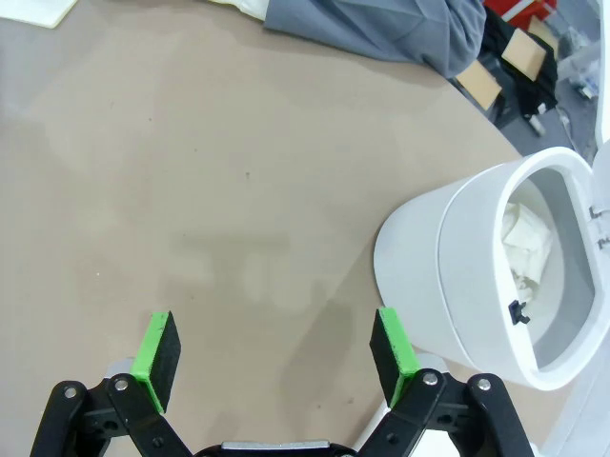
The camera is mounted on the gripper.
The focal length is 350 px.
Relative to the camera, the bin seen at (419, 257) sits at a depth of 20 cm.
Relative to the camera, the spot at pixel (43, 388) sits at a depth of 20 cm.
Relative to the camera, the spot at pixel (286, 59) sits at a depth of 27 cm.
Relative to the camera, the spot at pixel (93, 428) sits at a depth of 8 cm.
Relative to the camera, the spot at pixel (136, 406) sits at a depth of 8 cm.
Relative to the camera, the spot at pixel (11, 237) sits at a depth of 20 cm.
